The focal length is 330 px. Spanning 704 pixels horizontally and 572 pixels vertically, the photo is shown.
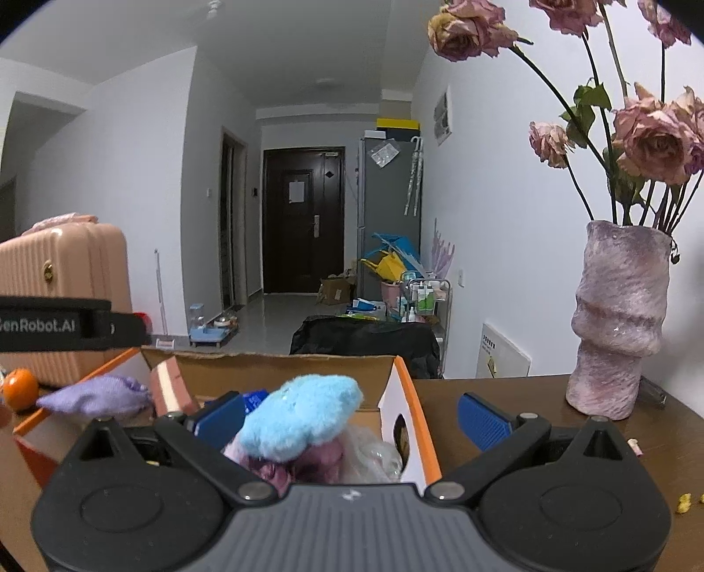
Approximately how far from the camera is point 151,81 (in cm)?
195.2

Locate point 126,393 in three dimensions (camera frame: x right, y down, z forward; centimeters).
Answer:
(-19.7, 6.6, 23.0)

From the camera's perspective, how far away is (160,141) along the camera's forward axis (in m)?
2.132

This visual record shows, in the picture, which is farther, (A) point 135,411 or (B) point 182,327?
(B) point 182,327

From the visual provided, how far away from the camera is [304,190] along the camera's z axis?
439.6cm

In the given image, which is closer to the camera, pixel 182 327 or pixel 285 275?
pixel 182 327

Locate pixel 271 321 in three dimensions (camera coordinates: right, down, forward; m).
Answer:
(-0.864, 0.045, 3.407)

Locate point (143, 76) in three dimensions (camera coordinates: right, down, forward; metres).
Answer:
(-1.945, -2.239, 1.927)

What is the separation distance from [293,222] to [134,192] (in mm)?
2518

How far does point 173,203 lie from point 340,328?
81.92 inches

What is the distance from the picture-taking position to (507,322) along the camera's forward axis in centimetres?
111.3

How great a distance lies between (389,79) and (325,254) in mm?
2589

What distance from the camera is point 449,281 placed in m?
1.910

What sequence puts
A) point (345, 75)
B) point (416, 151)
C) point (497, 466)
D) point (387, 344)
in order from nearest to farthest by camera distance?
point (497, 466) < point (387, 344) < point (416, 151) < point (345, 75)

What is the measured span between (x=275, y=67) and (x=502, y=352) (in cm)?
342.5

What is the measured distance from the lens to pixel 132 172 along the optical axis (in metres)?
2.184

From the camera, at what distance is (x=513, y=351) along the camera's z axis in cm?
103.7

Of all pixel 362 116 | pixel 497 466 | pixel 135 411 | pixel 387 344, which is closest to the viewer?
pixel 497 466

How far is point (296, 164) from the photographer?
4292mm

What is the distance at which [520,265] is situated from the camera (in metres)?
1.011

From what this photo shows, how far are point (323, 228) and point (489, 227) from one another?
3525mm

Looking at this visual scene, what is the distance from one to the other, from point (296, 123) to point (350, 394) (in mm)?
4871

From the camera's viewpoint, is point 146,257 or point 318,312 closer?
point 146,257
